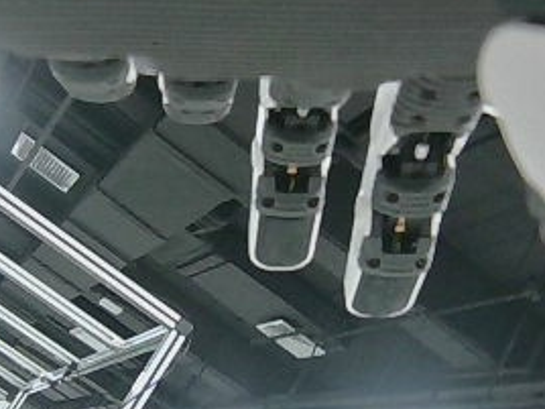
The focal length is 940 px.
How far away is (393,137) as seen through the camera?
203 mm

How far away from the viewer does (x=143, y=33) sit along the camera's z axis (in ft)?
0.347

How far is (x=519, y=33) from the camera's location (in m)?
0.095

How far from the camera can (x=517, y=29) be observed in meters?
0.095

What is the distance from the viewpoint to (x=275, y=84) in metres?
0.217

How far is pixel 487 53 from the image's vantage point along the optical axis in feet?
0.321

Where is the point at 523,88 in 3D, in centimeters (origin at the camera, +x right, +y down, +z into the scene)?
(2.4, -1.1, 9.6)

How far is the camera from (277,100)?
0.714ft

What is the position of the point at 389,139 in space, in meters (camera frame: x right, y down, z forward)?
(0.024, -0.013, 0.203)

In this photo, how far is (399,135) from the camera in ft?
0.650

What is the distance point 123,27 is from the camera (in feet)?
0.345
